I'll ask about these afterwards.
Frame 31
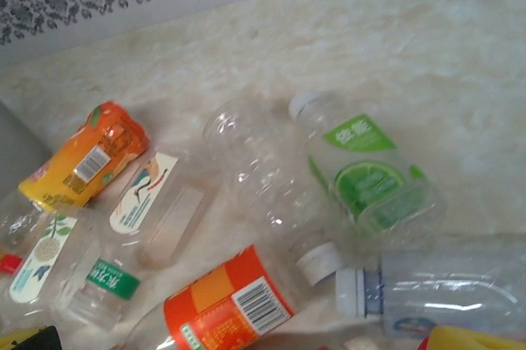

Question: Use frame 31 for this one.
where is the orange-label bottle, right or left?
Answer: Left

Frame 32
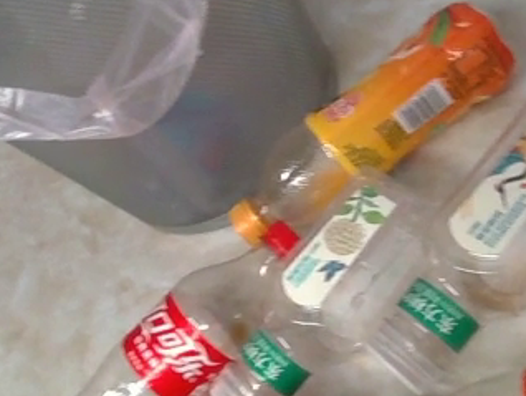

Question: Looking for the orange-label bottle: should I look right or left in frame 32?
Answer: Right

